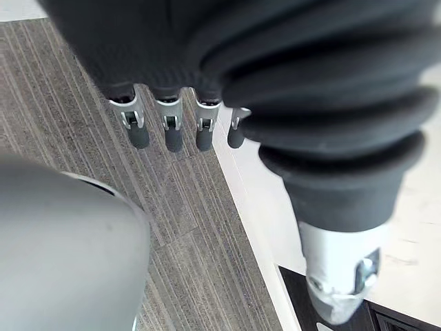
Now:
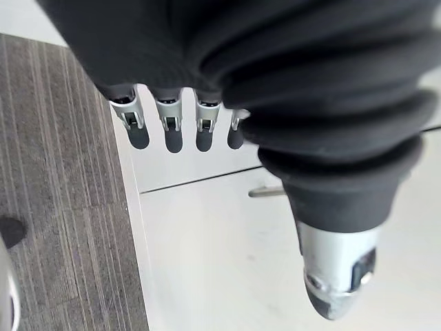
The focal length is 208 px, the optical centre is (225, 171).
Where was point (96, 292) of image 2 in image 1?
[210, 221]
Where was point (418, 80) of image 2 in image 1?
on the gripper
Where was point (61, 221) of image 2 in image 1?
[173, 170]
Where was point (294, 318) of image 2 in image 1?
[423, 196]
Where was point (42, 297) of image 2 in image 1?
[176, 226]
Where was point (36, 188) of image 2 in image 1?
[150, 146]
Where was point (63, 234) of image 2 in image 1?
[177, 180]
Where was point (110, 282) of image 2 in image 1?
[218, 214]
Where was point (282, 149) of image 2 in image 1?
on the gripper
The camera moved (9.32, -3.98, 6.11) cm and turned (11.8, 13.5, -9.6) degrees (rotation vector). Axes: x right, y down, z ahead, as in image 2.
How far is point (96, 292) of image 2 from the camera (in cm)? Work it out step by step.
In image 1: (210, 221)
Lens distortion: small
Corrected for the turn = (210, 221) rotated by (-11.8, -13.5, 9.6) degrees = (142, 265)
Disparity in x = 142 - 96 = 46 px
Pixels from centre = 142 - 225 = -83 px
Depth = (focal length * move right - pixels from centre * move ahead) / disparity = (208 * 9.32 - (-83) * 6.11) / 46 = (1938.56 - (-507.13)) / 46 = 2445.69 / 46 = 53.2 cm
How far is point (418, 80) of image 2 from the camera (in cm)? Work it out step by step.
In image 1: it moves with the camera, so can't triangulate
Depth ~ 5.4 cm
